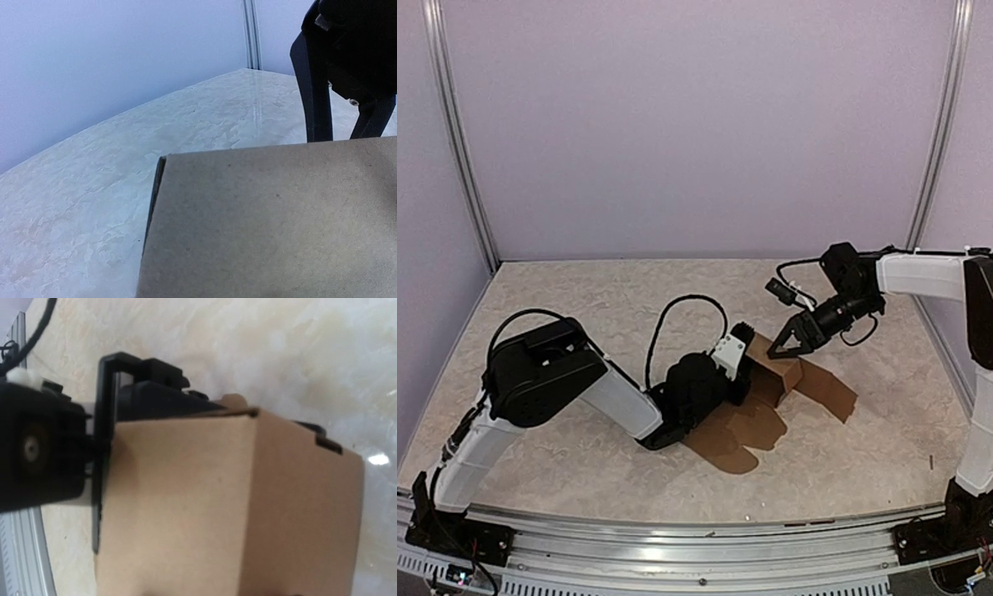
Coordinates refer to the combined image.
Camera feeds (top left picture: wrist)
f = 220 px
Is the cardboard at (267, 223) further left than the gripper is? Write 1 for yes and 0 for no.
0

